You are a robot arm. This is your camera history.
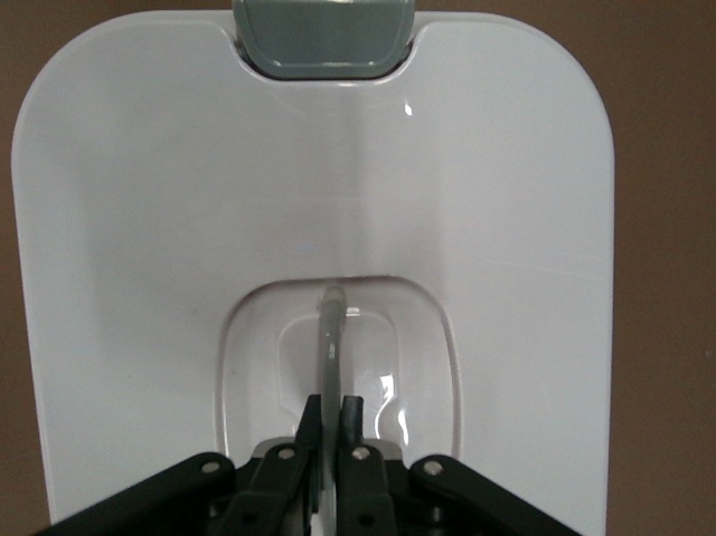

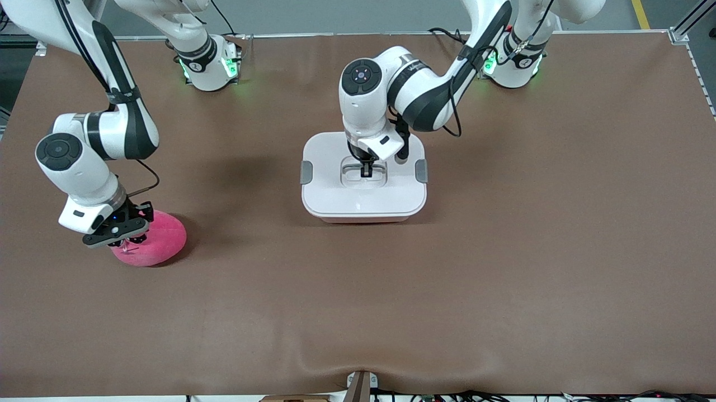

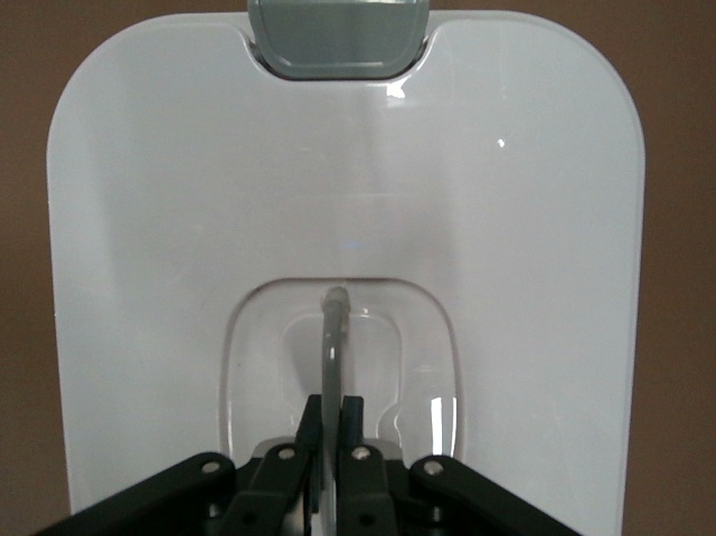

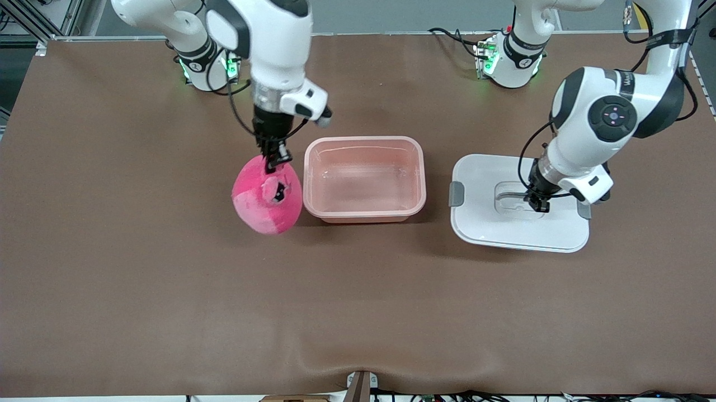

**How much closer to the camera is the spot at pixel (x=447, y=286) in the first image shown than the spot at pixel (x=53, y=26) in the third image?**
179 mm

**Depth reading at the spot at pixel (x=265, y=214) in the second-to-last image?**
161 mm

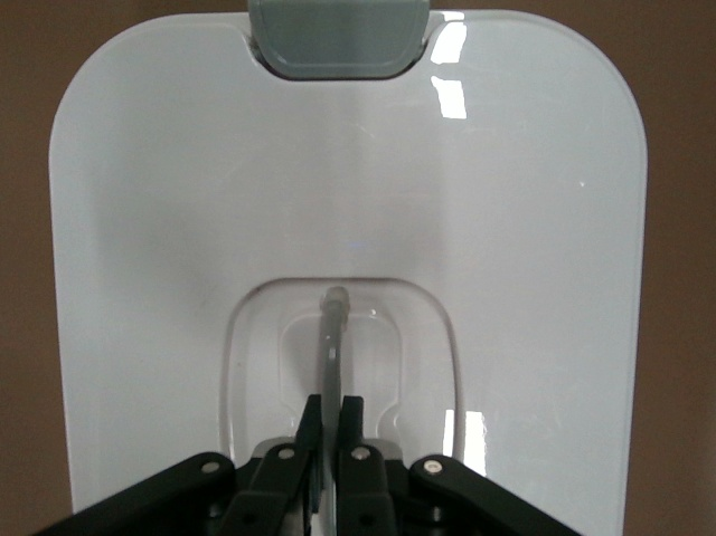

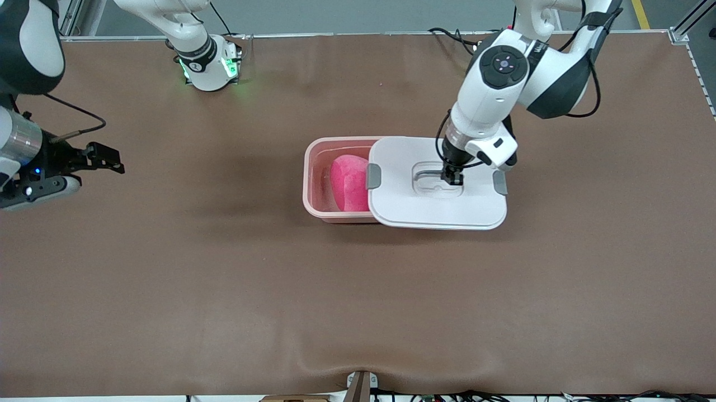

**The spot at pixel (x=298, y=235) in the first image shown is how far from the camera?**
166 mm

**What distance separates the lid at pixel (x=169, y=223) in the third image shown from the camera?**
162 mm

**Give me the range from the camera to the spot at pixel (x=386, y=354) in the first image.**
182 mm

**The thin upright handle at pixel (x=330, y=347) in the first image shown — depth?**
170 mm

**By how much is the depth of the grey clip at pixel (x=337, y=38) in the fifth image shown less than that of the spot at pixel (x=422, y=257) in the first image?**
22 mm

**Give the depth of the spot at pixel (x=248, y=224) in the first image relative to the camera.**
164 mm

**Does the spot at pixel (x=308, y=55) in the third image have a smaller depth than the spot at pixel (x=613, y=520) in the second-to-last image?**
Yes

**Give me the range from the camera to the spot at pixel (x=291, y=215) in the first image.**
164 mm

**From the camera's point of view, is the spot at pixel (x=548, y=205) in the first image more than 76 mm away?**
Yes

